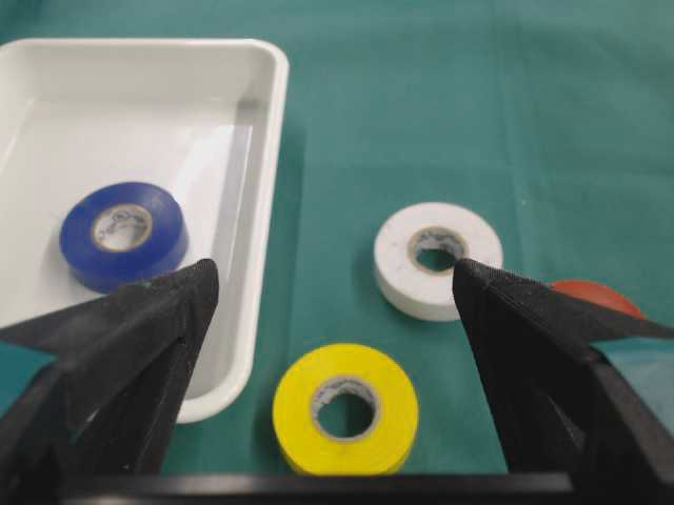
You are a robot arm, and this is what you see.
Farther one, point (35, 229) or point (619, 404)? Point (35, 229)
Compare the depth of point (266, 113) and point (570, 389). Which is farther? Point (266, 113)
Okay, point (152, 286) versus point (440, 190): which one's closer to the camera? Point (152, 286)
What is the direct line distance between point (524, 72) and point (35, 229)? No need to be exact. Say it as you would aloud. Three hundred eighty-three millimetres
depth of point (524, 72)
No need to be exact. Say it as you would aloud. Five hundred thirty-one millimetres
